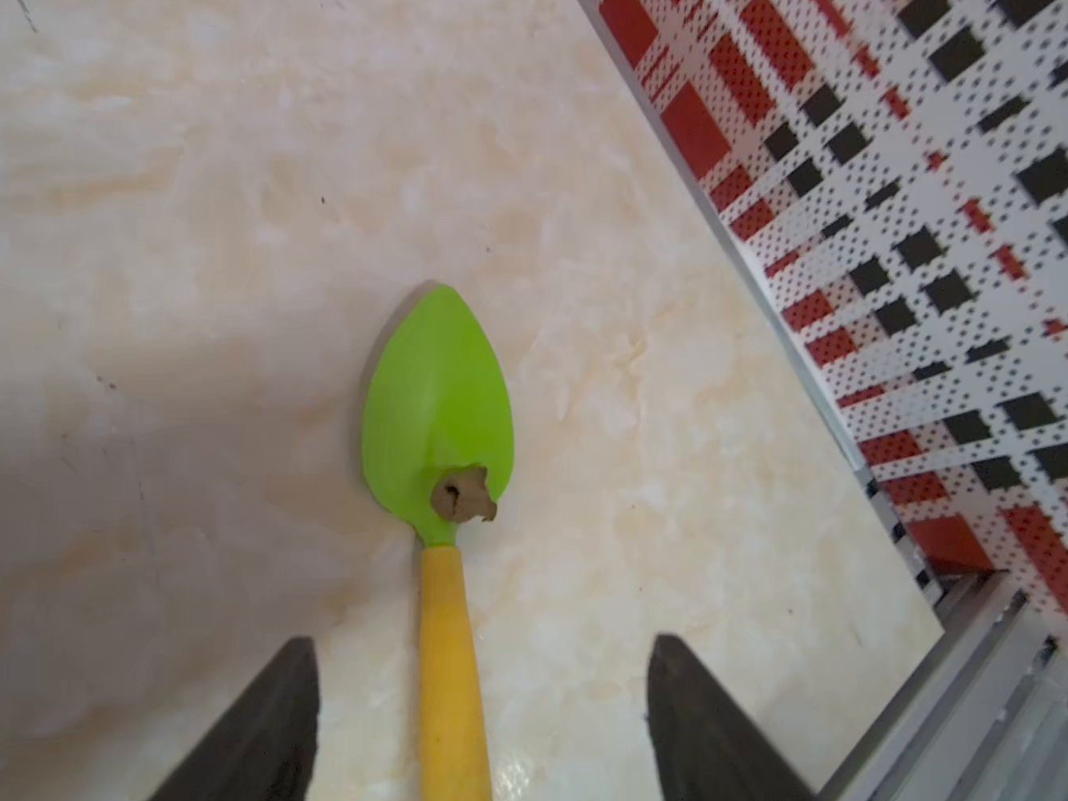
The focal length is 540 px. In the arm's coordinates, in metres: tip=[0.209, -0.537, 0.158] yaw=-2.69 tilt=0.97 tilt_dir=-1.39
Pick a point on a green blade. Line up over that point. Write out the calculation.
Green blade: at (436, 400)
Going straight down, the gripper lands at: (351, 651)
Offset right in the picture ≈ 0.028 m
Offset up in the picture ≈ 0.096 m
Picture right, in the arm's axes = (cos(yaw), sin(yaw)) = (cos(-2.69), sin(-2.69)) = (-0.900, -0.436)
Picture up, in the arm's axes = (-sin(yaw), cos(yaw)) = (0.436, -0.900)
Move = offset right × picture right + offset up × picture up = 0.028 × (-0.900, -0.436) + 0.096 × (0.436, -0.900) = (0.017, -0.099) m
New position = tip + move = (0.209, -0.537) + (0.017, -0.099) = (0.226, -0.636) m
Length of the move = √(0.017² + (-0.099)²) = 0.100 m
Lined up to begin with (within 0.02 m)? 0.100 ≥ 0.02, so no
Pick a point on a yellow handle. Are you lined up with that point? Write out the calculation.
Yellow handle: at (452, 741)
Going straight down, the gripper lands at: (351, 651)
Offset right in the picture ≈ 0.032 m
Offset up in the picture ≈ -0.026 m
Picture right, in the arm's axes = (cos(yaw), sin(yaw)) = (cos(-2.69), sin(-2.69)) = (-0.900, -0.436)
Picture up, in the arm's axes = (-sin(yaw), cos(yaw)) = (0.436, -0.900)
Move = offset right × picture right + offset up × picture up = 0.032 × (-0.900, -0.436) + (-0.026) × (0.436, -0.900) = (-0.040, 0.009) m
New position = tip + move = (0.209, -0.537) + (-0.040, 0.009) = (0.169, -0.528) m
Length of the move = √((-0.040)² + 0.009²) = 0.041 m
Lined up (within 0.02 m)? 0.041 ≥ 0.02, so no
